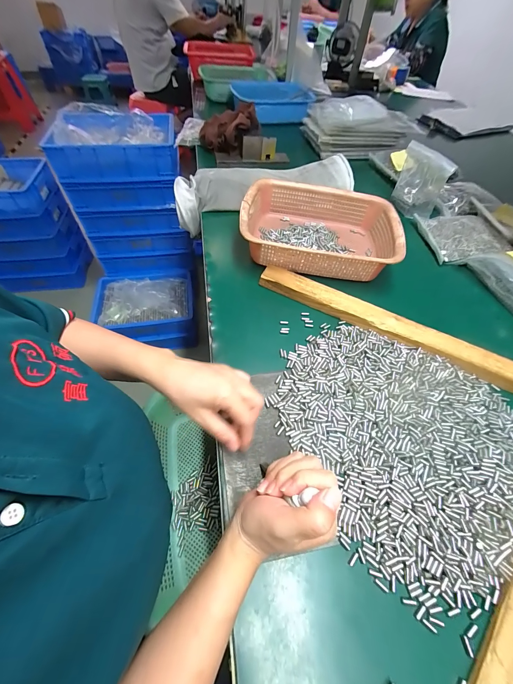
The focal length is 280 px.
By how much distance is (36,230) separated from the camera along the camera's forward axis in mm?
1177

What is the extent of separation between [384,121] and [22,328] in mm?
1044

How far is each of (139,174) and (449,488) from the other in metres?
1.150

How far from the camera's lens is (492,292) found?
0.521m

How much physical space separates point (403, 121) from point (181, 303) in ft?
3.245

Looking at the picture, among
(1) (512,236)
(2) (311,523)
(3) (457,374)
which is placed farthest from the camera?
(1) (512,236)

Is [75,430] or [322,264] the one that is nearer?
[75,430]

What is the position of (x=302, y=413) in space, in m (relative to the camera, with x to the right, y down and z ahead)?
(0.060, 0.093, 0.358)

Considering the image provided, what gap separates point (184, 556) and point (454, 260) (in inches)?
27.94

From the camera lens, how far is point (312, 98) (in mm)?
944

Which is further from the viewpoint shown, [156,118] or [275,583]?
[156,118]

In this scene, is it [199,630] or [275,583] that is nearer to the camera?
[199,630]

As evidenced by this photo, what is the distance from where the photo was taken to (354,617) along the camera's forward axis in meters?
0.254

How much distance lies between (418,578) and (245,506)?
191 mm

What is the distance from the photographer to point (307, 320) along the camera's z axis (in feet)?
1.510

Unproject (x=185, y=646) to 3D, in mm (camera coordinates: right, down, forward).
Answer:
(-54, 230, 208)

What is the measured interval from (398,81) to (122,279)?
1537 millimetres

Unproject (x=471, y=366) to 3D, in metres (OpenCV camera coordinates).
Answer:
(0.319, 0.036, 0.408)

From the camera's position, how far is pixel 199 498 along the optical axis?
415mm

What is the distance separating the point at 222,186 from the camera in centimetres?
61.6

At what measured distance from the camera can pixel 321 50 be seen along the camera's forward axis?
4.582ft

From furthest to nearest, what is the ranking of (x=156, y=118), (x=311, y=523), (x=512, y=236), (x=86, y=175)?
(x=156, y=118) → (x=86, y=175) → (x=512, y=236) → (x=311, y=523)

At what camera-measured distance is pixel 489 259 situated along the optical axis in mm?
529
